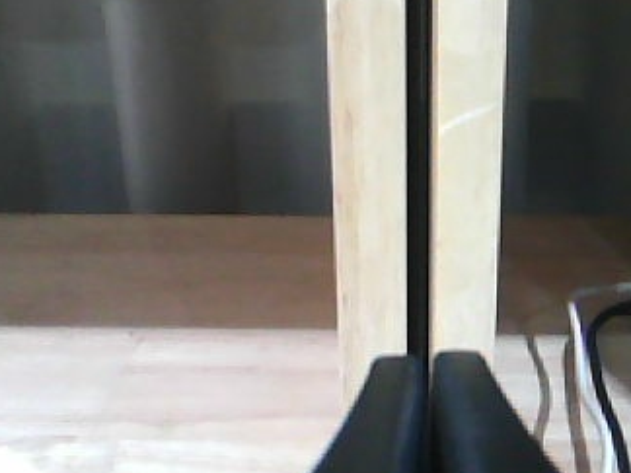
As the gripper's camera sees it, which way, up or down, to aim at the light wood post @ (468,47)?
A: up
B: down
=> A
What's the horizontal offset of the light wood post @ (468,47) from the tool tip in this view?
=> 0.4 in to the right
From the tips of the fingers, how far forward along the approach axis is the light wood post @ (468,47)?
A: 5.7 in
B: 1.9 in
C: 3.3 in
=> C
